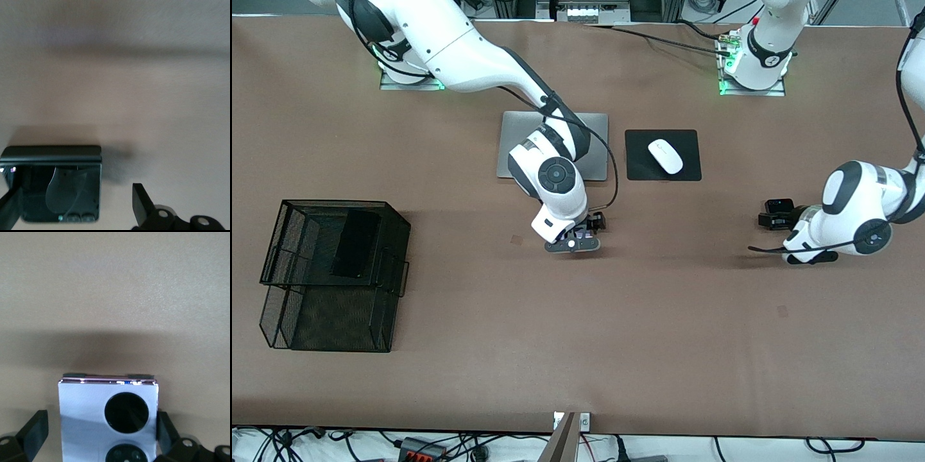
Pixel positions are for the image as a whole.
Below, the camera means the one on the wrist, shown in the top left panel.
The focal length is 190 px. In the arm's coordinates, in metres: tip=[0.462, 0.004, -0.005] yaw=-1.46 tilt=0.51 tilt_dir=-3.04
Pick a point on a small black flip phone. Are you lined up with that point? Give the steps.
Small black flip phone: pixel (53, 184)
Where the gripper would land: (78, 187)
Offset right in the picture ≈ -0.019 m
Offset up in the picture ≈ 0.021 m
Picture right, in the arm's axes = (cos(yaw), sin(yaw)) = (cos(-1.46), sin(-1.46)) = (0.111, -0.994)
Picture up, in the arm's axes = (-sin(yaw), cos(yaw)) = (0.994, 0.111)
Move = offset right × picture right + offset up × picture up = -0.019 × (0.111, -0.994) + 0.021 × (0.994, 0.111) = (0.019, 0.021) m
New position = tip + move = (0.462, 0.004) + (0.019, 0.021) = (0.481, 0.025) m
Length of the move = √(0.019² + 0.021²) = 0.028 m
Lined up (within 0.02 m)? 0.028 ≥ 0.02, so no
